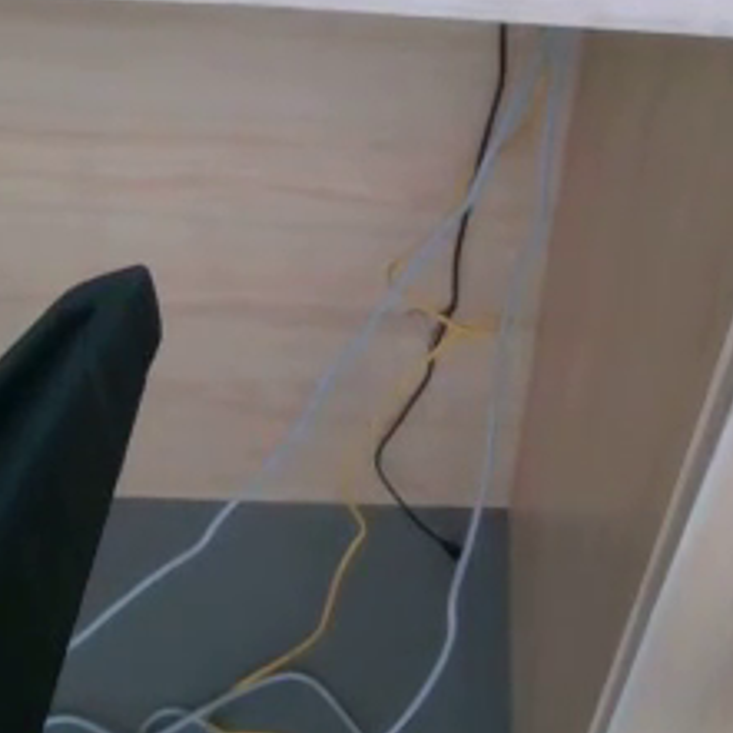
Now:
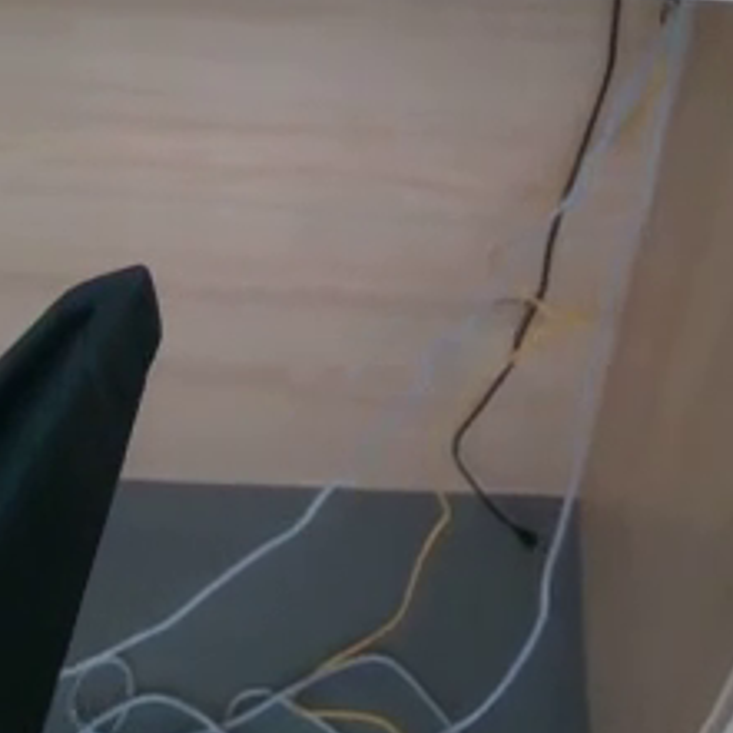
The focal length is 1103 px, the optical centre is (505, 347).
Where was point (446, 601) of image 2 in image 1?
[367, 616]
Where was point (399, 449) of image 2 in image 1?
[321, 461]
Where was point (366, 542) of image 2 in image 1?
[288, 555]
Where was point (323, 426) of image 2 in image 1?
[241, 438]
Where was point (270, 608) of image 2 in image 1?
[187, 624]
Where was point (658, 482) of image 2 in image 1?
[554, 499]
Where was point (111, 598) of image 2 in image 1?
hidden
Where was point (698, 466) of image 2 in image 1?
[580, 484]
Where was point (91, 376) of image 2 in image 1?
on the gripper
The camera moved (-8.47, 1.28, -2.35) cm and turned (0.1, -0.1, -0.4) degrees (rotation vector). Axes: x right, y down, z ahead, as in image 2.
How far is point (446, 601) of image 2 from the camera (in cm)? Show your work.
In image 1: (367, 616)
Lens distortion: small
Corrected for the turn = (367, 616) rotated by (-0.1, 0.1, 0.4) degrees = (367, 617)
Disparity in x = 367 − 446 = -79 px
Pixels from centre = 367 − 505 = -138 px
Depth = (focal length × move right − pixels from centre × move ahead) ÷ disparity = (1103 × (-8.47) − (-138) × (-2.35)) ÷ (-79) = (-9342.41 − 324.3) ÷ (-79) = -9666.71 ÷ (-79) = 122.4 cm
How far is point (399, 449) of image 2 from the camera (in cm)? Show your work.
In image 1: (321, 461)
Lens distortion: small
Corrected for the turn = (321, 461) rotated by (-0.1, 0.1, 0.4) degrees = (322, 462)
Disparity in x = 322 − 399 = -77 px
Pixels from centre = 322 − 505 = -183 px
Depth = (focal length × move right − pixels from centre × move ahead) ÷ disparity = (1103 × (-8.47) − (-183) × (-2.35)) ÷ (-77) = (-9342.41 − 430.05) ÷ (-77) = -9772.46 ÷ (-77) = 126.9 cm
